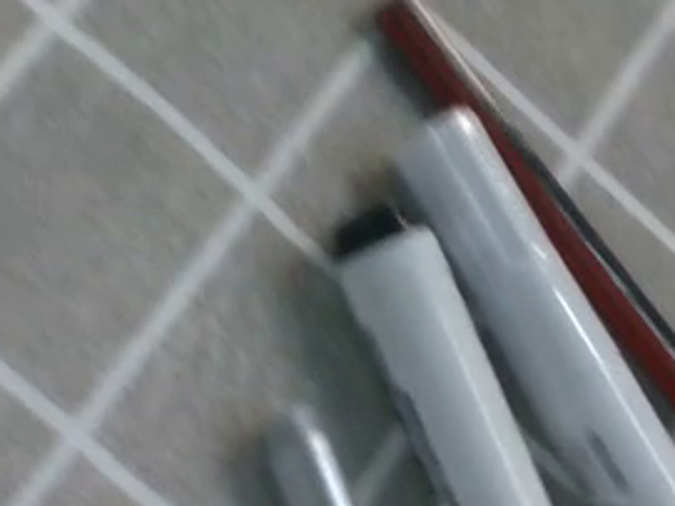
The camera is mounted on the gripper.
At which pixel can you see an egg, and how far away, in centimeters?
I'd need a view that shows the egg, and this one doesn't.

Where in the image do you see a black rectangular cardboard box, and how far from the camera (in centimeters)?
I can't tell, because I don't see any black rectangular cardboard box.

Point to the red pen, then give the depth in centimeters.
(606, 285), 24 centimetres

